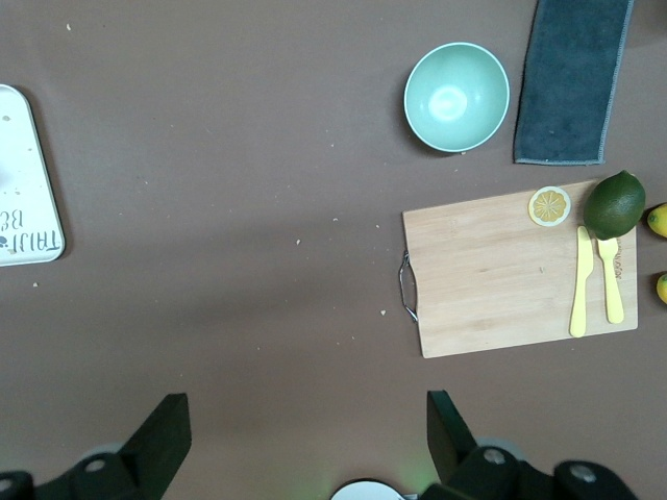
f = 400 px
(1) Tell me if the point at (255, 425) is farther away than the pale green bowl at (456, 97).
(A) No
(B) Yes
Solution: (B) Yes
(2) Tell me if the wooden cutting board at (517, 269) is farther away than the dark avocado at (613, 203).
(A) No
(B) Yes
Solution: (B) Yes
(3) I'd like the distance from the camera to the dark grey cloth at (573, 78).
(A) 14 centimetres
(B) 35 centimetres
(C) 22 centimetres
(D) 55 centimetres
Solution: (D) 55 centimetres
(4) dist the lemon slice at (548, 205) to the pale green bowl at (456, 97)?
(A) 20 centimetres
(B) 10 centimetres
(C) 7 centimetres
(D) 14 centimetres
Solution: (A) 20 centimetres
(5) Say how far the point at (130, 74) is from the wooden cutting board at (517, 269).
(A) 30 centimetres
(B) 14 centimetres
(C) 63 centimetres
(D) 135 centimetres
Solution: (C) 63 centimetres
(6) The lemon slice at (548, 205) is how far from the camera?
(A) 27 centimetres
(B) 57 centimetres
Solution: (B) 57 centimetres
